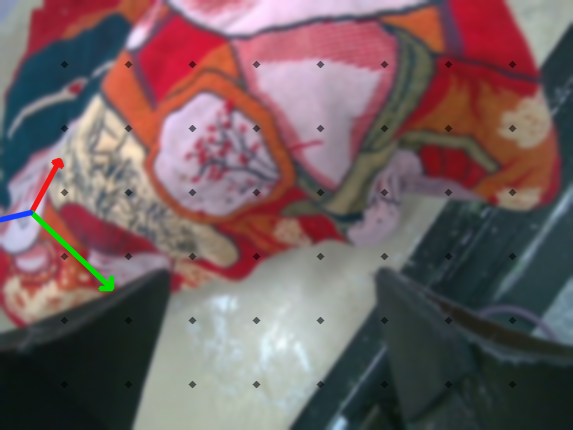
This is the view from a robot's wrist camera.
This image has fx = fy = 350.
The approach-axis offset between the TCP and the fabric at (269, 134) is 1.8 inches.
